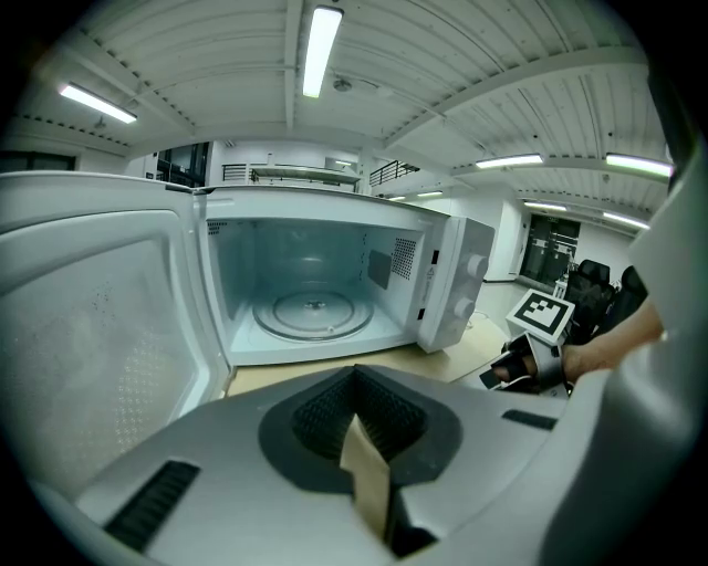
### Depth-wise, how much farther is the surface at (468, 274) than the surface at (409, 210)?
3.5 cm

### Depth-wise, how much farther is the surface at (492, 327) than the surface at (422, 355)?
10.8 cm

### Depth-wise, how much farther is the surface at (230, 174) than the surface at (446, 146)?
260.7 cm

